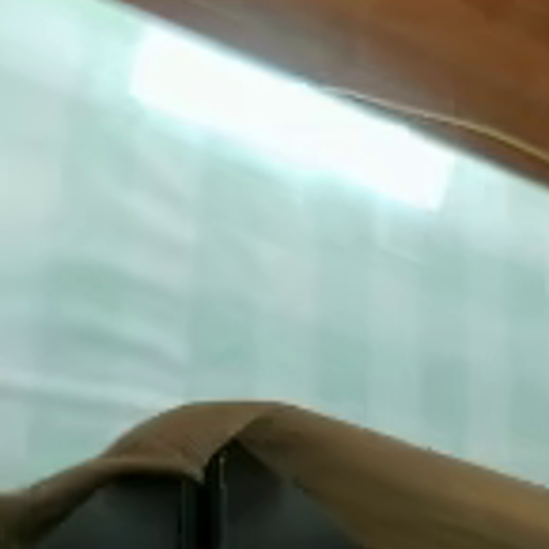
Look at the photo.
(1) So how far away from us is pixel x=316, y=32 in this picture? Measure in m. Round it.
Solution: about 0.56 m
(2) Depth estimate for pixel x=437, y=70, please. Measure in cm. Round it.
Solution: about 62 cm
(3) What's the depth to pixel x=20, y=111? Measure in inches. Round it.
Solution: about 17 in
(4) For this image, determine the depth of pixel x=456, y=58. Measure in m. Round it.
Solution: about 0.63 m
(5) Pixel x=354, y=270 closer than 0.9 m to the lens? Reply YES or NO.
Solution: YES
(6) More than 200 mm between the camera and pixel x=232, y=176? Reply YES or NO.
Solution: YES
